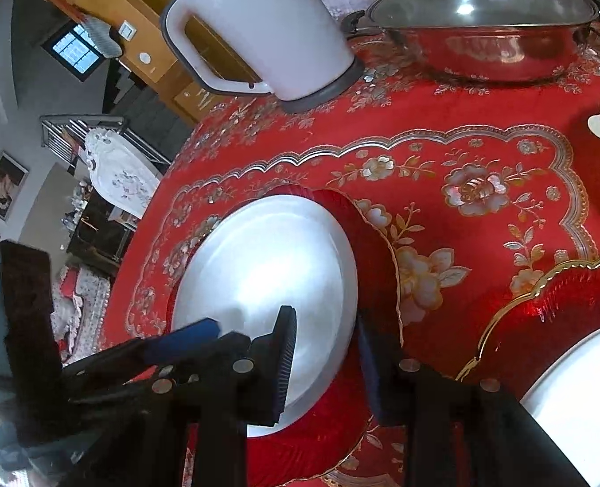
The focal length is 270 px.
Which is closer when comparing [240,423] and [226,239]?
[240,423]

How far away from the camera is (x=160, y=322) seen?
0.31 metres

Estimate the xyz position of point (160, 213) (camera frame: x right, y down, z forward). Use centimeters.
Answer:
(-28.1, -5.9, 49.3)

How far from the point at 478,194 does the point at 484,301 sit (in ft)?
0.24

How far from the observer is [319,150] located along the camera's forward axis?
0.902ft

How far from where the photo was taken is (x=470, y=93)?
7.55 inches

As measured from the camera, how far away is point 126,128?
1.67 meters

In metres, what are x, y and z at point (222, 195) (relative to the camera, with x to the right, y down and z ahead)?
(-0.105, -0.065, 0.355)

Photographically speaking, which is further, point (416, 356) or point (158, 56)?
point (158, 56)

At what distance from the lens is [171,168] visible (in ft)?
1.97

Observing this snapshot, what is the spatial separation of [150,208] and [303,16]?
514 millimetres

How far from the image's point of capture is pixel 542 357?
8.5 centimetres

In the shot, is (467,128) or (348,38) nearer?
(467,128)

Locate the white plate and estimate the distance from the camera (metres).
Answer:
(266,276), 0.189 metres

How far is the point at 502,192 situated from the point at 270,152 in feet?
0.89

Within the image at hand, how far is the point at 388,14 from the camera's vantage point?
8.65 inches

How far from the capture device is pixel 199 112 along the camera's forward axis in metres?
1.13

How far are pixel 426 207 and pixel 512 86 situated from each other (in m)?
0.17
